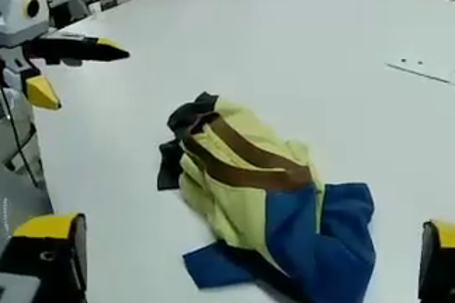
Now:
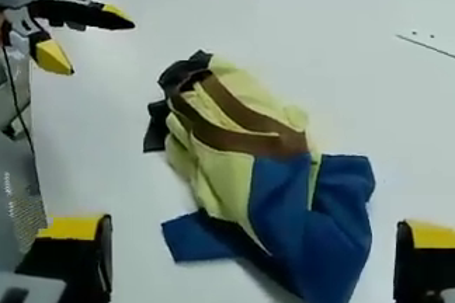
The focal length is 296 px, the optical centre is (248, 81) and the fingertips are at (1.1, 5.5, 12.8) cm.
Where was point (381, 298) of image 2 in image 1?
out of view
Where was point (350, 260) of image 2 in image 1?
[358, 275]
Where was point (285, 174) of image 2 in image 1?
[295, 204]
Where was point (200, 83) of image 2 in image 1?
[209, 125]
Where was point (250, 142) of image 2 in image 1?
[260, 177]
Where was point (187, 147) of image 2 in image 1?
[201, 185]
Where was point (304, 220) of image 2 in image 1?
[315, 243]
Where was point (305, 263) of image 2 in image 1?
[319, 281]
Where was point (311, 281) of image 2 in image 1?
[325, 296]
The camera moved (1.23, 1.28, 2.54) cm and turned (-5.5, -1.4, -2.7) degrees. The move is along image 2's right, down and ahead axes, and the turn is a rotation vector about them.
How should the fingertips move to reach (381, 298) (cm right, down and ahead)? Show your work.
Match in image 1: out of view, so can't triangulate
Depth ~ 14.9 cm
Right of the camera ~ 9.2 cm
Down from the camera ~ 15.0 cm
Offset = (right, down, depth) - fingertips = (9.2, 15.0, 14.9) - (1.1, 5.5, 12.8) = (8.1, 9.5, 2.1) cm
Is that point where the fingertips would close? no
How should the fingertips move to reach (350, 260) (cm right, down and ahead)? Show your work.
Match in image 1: (358, 275)
Lens distortion: too large to triangulate
Depth ~ 15.2 cm
Right of the camera ~ 6.4 cm
Down from the camera ~ 11.1 cm
Offset = (right, down, depth) - fingertips = (6.4, 11.1, 15.2) - (1.1, 5.5, 12.8) = (5.3, 5.6, 2.4) cm
Is that point where the fingertips would close? no
